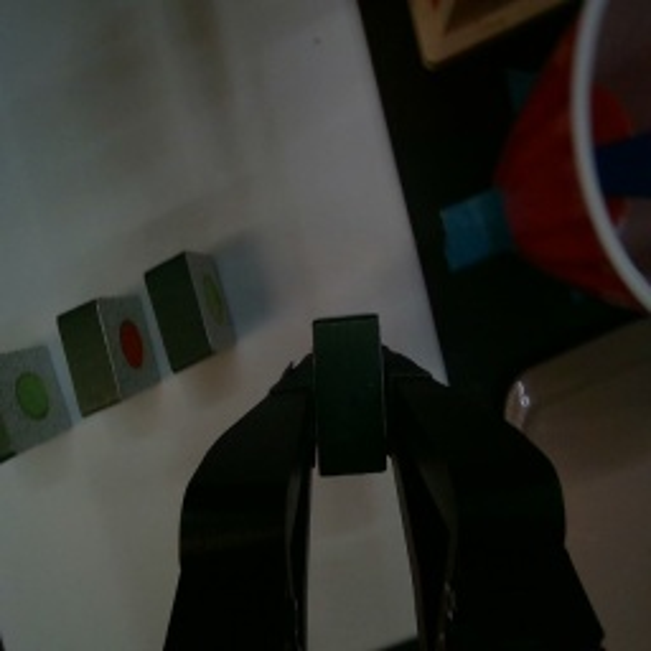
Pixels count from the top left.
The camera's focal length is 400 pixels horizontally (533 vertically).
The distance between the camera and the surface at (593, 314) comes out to 196 mm.
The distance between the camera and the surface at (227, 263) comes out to 205 mm.
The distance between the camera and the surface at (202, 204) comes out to 204 mm.
